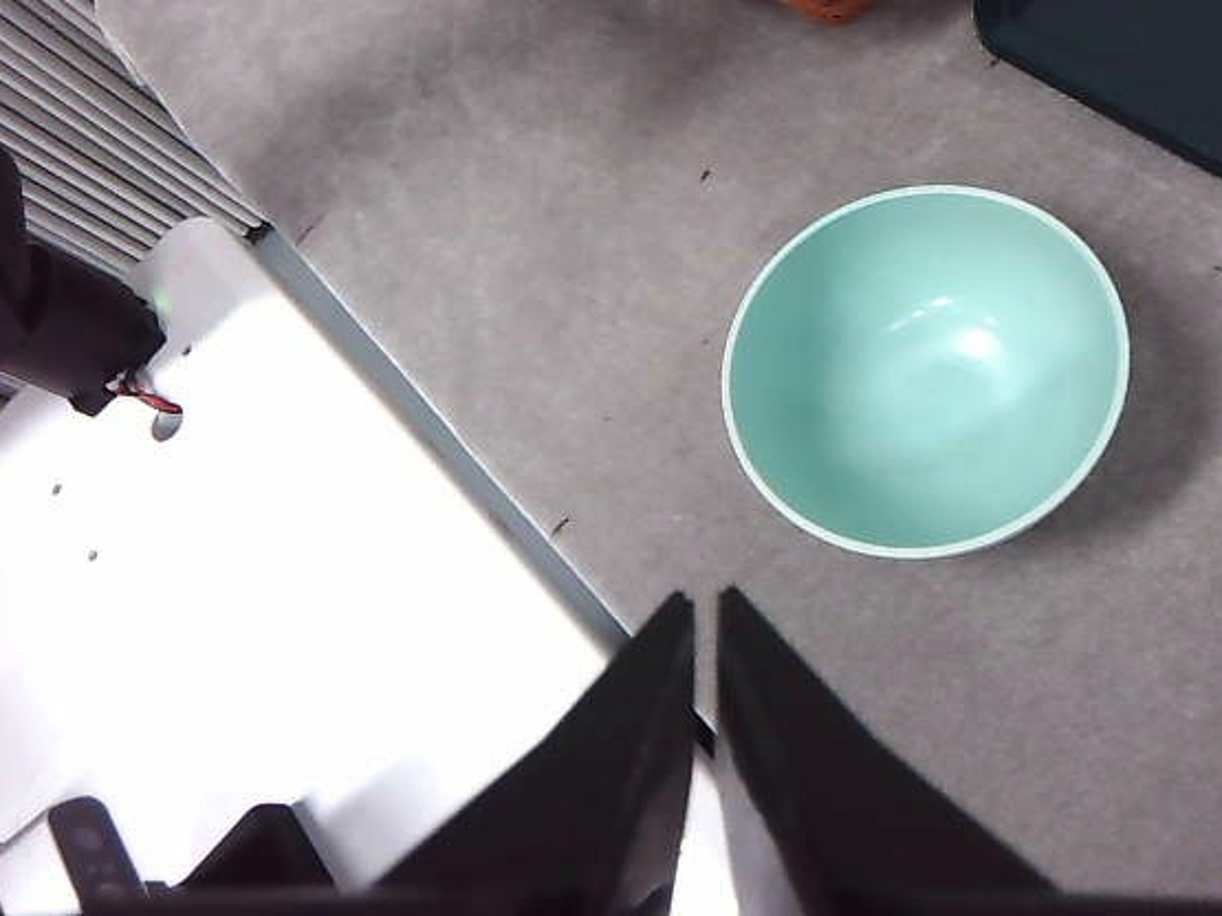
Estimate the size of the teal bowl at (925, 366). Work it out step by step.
Actual size ≈ 12.1 cm
Edges: (723, 372), (1128, 372)
Size in pixels = 1128 - 723 = 405 px
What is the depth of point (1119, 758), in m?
0.29
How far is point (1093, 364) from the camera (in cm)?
30.0
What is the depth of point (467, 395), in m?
0.42
